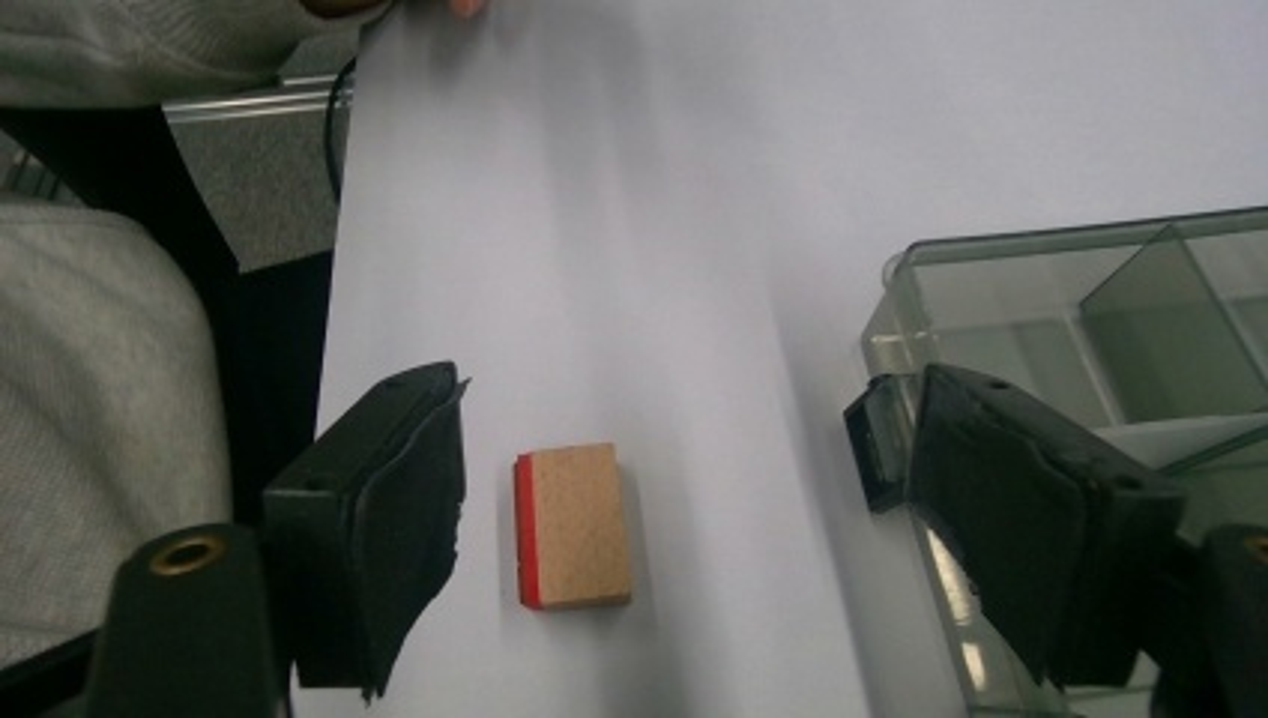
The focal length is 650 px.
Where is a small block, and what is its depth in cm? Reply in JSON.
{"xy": [572, 525], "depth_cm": 14.7}
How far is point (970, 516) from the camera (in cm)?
8.5
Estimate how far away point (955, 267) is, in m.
0.152
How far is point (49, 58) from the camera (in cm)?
22.9
